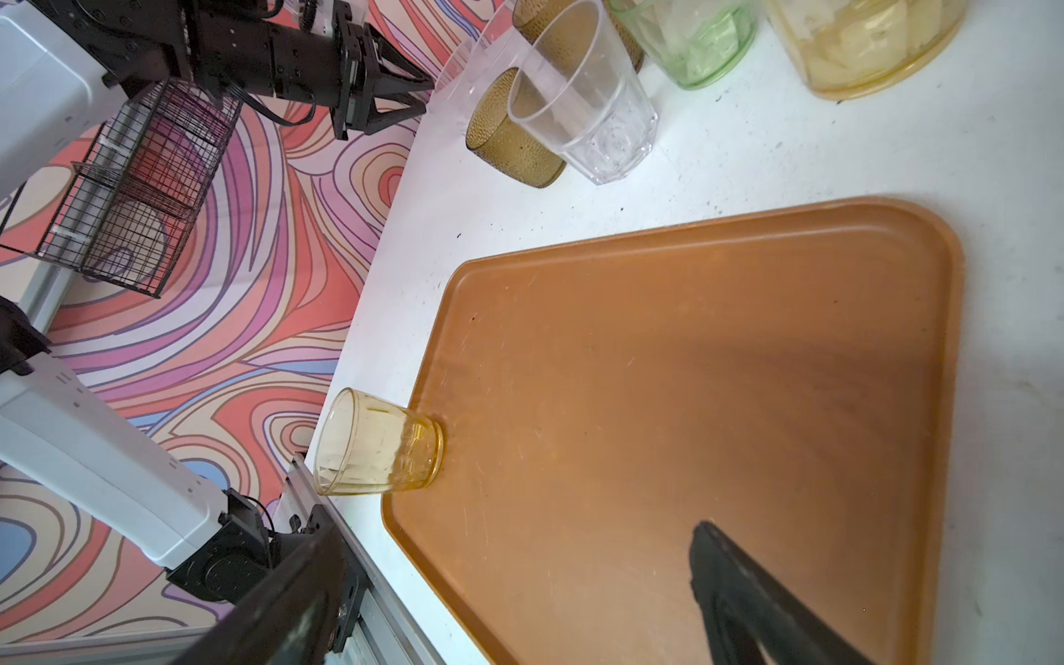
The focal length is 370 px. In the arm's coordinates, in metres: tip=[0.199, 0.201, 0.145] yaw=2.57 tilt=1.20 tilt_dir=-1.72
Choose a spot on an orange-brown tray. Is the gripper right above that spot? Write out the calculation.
Orange-brown tray: at (690, 374)
Where the gripper would land: (709, 554)
Offset right in the image ≈ 0.012 m (measured in the arm's xy plane; from this camera angle, the point appears left of the landing spot)
Offset up in the image ≈ 0.081 m
Image right, in the arm's axes = (cos(yaw), sin(yaw)) = (cos(2.57), sin(2.57)) = (-0.841, 0.541)
Image up, in the arm's axes = (-sin(yaw), cos(yaw)) = (-0.541, -0.841)
Move = offset right × image right + offset up × image up = 0.012 × (-0.841, 0.541) + 0.081 × (-0.541, -0.841) = (-0.054, -0.062) m
New position = tip + move = (0.199, 0.201) + (-0.054, -0.062) = (0.145, 0.139) m
Length of the move = √((-0.054)² + (-0.062)²) = 0.082 m
Lined up (within 0.02 m)? 0.082 ≥ 0.02, so no
